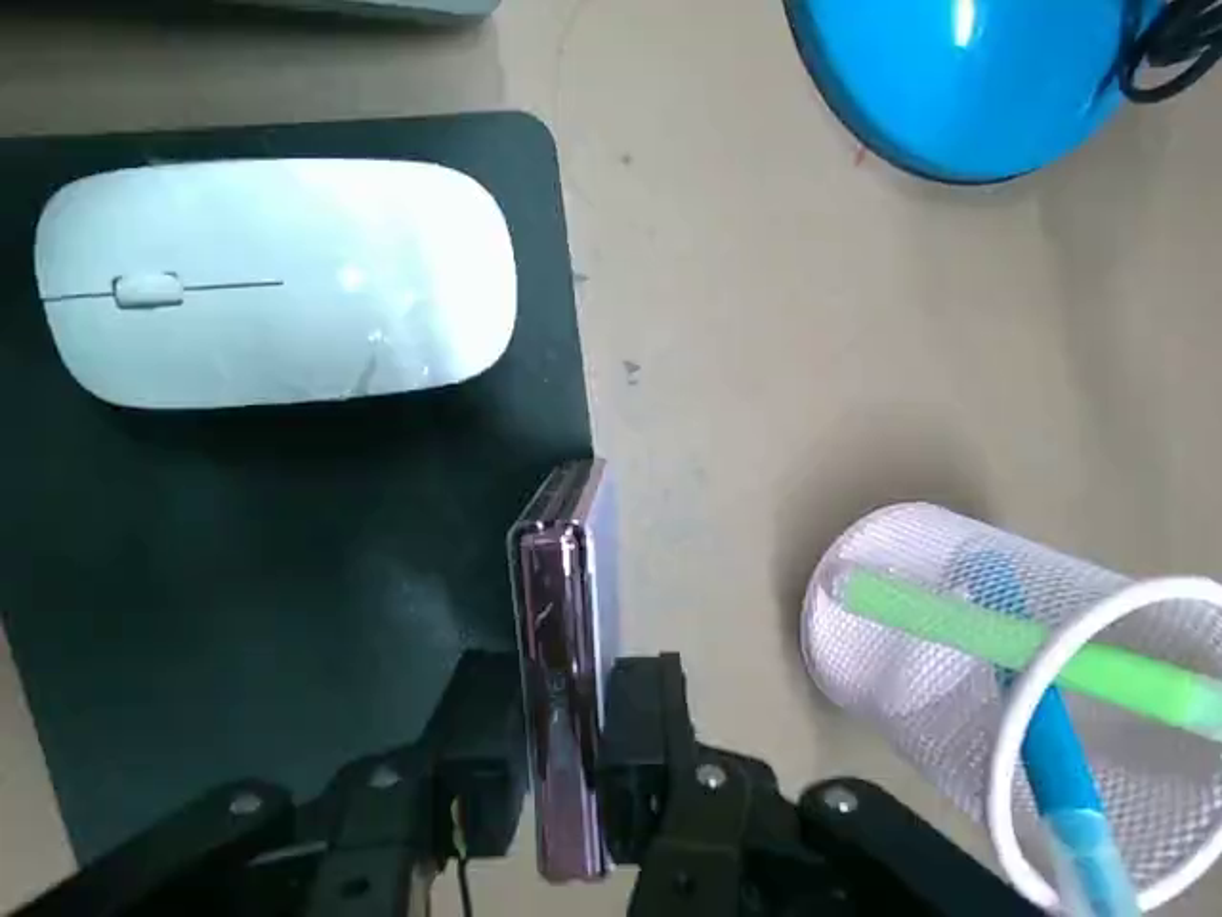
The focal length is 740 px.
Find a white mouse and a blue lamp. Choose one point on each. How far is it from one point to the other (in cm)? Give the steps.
White mouse: at (275, 283), depth ≈ 17.4 cm
Blue lamp: at (995, 75), depth ≈ 23.0 cm
Gap in the image plane ≈ 21.5 cm
Depth gap = 23.0 - 17.4 = 5.6 cm
Distance = √(gap in the image plane² + depth gap²) = √(21.5² + 5.6²) = 22.2 cm
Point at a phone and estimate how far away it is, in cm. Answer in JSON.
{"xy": [558, 669], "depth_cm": 12.4}
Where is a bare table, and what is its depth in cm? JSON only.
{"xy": [724, 383], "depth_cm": 23.6}
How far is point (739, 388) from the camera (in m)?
0.24
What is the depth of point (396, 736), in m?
0.23
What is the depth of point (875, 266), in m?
0.24
